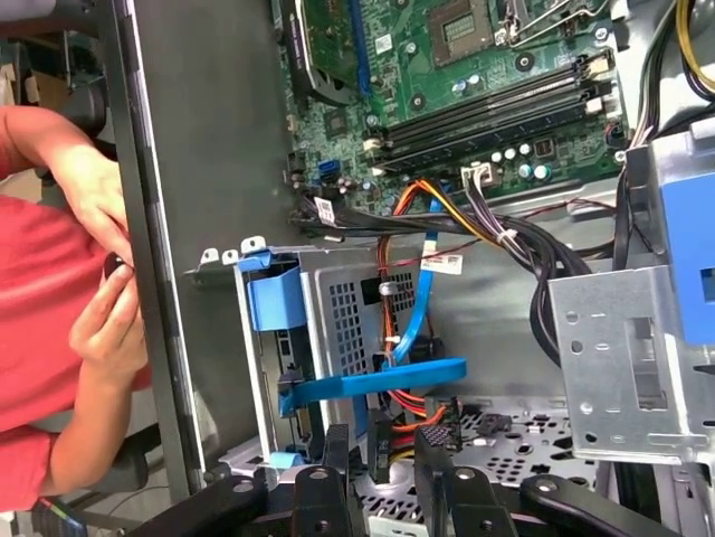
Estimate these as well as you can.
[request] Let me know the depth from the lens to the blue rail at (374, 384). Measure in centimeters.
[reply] 17.6 centimetres
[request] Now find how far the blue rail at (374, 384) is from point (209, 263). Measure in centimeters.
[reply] 12.6 centimetres
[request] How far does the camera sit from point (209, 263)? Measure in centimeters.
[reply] 24.9 centimetres
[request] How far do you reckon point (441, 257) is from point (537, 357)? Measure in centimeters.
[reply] 10.6 centimetres
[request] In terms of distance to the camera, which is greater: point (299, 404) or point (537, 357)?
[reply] Point (537, 357)
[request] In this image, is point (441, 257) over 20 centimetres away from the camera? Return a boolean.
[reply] True
